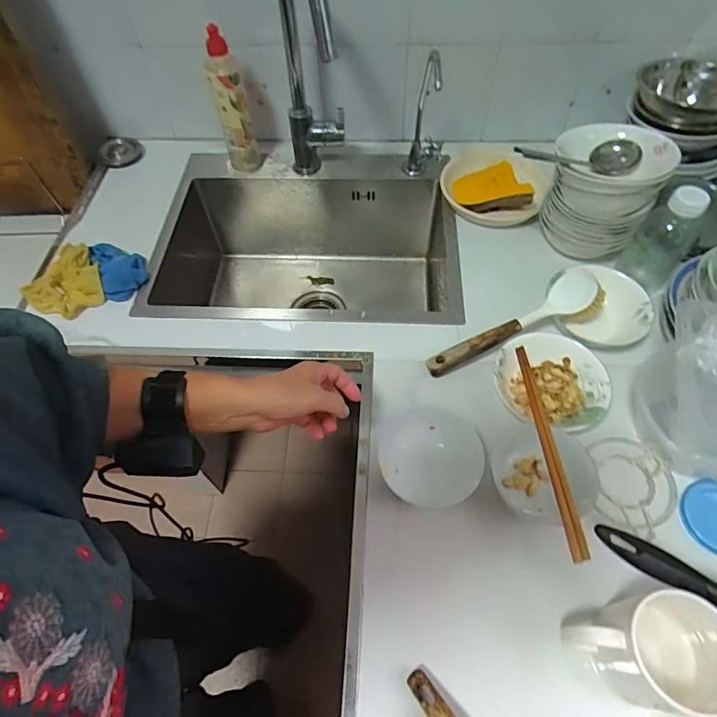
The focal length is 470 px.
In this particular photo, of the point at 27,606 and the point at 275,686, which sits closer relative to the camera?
the point at 27,606

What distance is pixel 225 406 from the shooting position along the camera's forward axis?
1.434 ft

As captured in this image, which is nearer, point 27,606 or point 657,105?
point 27,606

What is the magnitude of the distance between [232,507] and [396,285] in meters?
0.870

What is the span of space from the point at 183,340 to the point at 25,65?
1.615ft

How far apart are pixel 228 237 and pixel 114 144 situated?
253 mm

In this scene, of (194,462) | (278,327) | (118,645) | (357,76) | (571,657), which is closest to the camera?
(118,645)

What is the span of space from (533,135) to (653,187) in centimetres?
34.7

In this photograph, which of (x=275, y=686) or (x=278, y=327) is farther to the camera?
(x=275, y=686)

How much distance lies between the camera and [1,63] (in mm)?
716

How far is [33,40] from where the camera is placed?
0.718 metres

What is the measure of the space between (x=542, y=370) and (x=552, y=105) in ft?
1.714

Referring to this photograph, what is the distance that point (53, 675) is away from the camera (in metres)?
0.236

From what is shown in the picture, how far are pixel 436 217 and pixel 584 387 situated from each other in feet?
1.498

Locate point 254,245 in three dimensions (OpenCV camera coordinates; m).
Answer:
(-0.217, -0.235, 0.984)

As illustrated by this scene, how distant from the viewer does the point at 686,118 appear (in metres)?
0.732

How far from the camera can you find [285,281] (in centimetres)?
97.6

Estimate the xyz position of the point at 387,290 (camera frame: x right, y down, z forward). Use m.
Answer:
(0.059, -0.135, 0.951)

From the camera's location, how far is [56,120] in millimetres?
772

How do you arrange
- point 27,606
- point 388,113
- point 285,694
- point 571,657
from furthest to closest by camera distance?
point 285,694 > point 388,113 > point 571,657 > point 27,606

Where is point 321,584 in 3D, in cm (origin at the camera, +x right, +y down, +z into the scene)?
(-10.7, 66.1, 138.8)

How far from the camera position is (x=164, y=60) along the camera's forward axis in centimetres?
73.3

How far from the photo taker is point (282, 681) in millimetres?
1180
